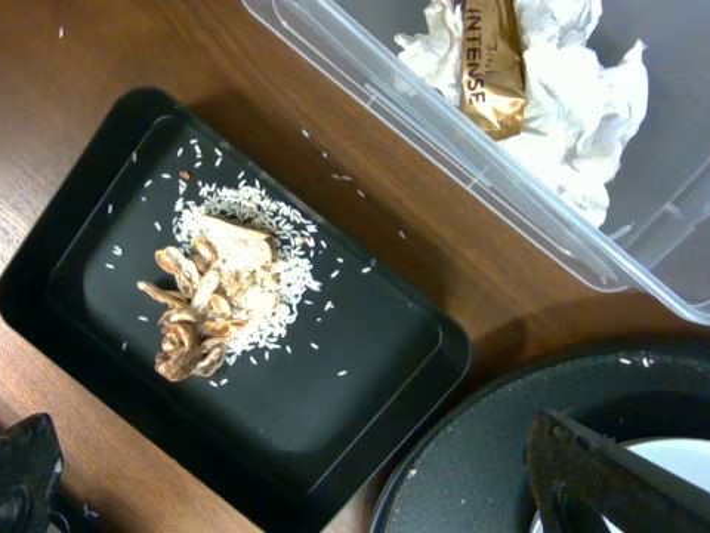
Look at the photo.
Relative to the brown-gold wrapper, the shallow black tray at (x=284, y=436) is on the left in the image.
In this shot, the vertical image direction of the brown-gold wrapper with respect to the shallow black tray at (x=284, y=436) is up.
